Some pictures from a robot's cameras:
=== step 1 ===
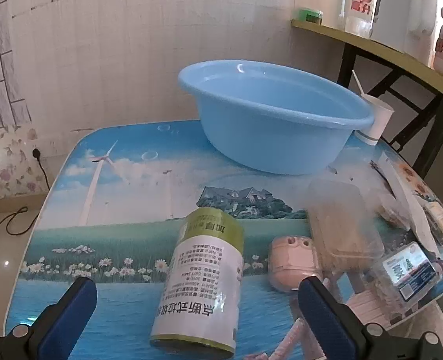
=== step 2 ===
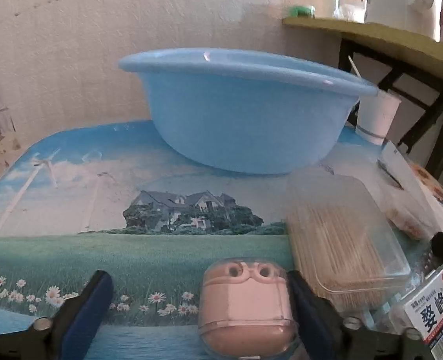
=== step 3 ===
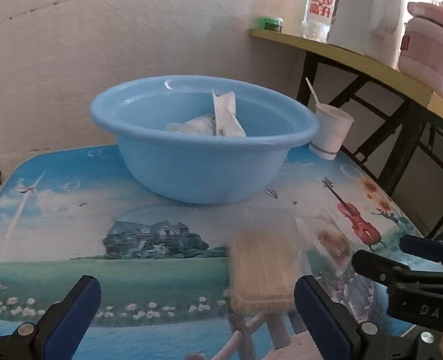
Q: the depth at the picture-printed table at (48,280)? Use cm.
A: 15.0 cm.
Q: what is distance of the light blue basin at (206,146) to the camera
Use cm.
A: 16.4 cm.
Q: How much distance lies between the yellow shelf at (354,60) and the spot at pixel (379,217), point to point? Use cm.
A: 23.5 cm.
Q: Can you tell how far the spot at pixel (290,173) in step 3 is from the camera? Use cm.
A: 33.4 cm.
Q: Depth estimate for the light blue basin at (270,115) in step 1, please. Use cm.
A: 19.2 cm.
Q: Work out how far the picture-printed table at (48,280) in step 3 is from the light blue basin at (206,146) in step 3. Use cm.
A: 16.7 cm.
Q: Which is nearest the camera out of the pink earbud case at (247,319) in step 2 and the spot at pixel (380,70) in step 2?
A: The pink earbud case at (247,319) in step 2.
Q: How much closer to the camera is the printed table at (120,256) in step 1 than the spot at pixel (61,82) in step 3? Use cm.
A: 37.8 cm.
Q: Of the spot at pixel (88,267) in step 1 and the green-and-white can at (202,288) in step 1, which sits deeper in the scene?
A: The spot at pixel (88,267) in step 1.
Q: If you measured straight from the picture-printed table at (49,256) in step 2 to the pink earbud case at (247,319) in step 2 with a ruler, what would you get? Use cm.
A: 12.5 cm.
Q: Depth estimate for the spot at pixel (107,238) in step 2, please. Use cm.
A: 13.7 cm.
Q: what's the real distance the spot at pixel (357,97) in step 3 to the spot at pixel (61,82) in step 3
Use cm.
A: 84.5 cm.
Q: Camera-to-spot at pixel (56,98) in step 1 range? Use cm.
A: 62.7 cm.
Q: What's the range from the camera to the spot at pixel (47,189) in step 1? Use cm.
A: 83.8 cm.
